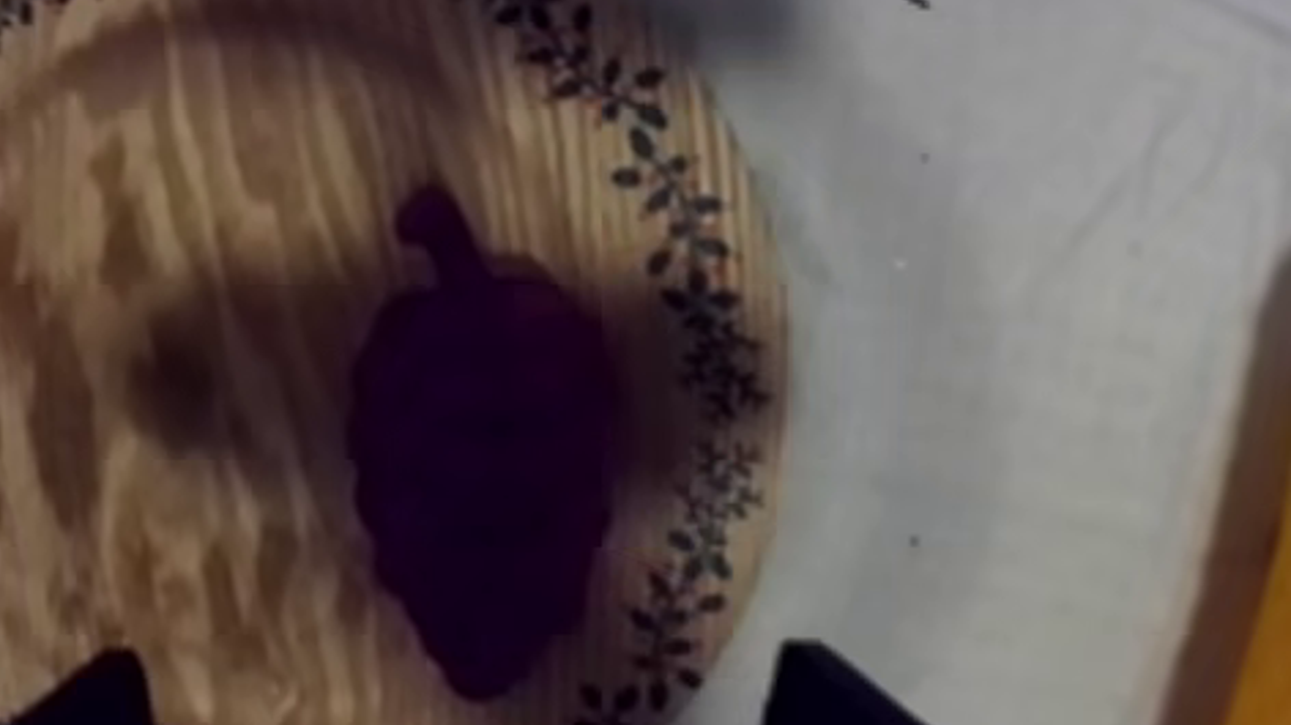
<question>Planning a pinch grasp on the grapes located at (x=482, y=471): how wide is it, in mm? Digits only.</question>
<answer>63</answer>
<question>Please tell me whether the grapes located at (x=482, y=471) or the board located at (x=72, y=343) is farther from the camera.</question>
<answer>board</answer>
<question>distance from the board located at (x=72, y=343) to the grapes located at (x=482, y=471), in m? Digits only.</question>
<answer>0.136</answer>
